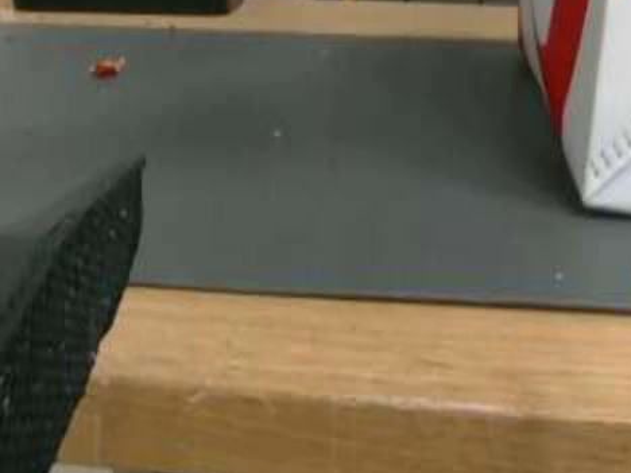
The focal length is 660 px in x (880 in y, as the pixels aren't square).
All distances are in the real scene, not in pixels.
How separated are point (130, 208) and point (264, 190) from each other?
0.570 ft

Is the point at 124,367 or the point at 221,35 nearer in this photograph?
the point at 124,367

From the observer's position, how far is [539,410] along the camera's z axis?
179mm

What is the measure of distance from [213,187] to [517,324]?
142 mm

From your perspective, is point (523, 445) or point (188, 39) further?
point (188, 39)

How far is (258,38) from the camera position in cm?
57.5

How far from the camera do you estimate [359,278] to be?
228mm

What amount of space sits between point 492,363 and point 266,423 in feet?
0.22

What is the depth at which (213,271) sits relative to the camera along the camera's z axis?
231mm

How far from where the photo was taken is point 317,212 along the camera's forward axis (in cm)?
27.2

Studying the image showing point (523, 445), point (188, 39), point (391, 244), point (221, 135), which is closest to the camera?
point (523, 445)

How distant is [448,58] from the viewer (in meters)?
0.52

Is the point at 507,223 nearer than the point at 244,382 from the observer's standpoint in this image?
No

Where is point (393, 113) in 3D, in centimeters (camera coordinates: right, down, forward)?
(4.7, -5.5, 39.0)

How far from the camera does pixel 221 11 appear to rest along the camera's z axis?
70.9cm

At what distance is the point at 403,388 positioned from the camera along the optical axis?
18.5 cm

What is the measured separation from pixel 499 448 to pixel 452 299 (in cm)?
4.5

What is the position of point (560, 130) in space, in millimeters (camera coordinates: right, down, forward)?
(116, -38, 302)

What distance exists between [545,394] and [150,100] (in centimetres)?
29.0

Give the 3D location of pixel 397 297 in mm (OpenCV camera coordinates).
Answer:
(27, 15, 219)

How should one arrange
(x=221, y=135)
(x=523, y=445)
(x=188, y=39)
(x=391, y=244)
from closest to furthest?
(x=523, y=445) < (x=391, y=244) < (x=221, y=135) < (x=188, y=39)

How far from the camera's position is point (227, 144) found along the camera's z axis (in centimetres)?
33.7

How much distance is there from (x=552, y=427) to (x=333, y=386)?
60 mm
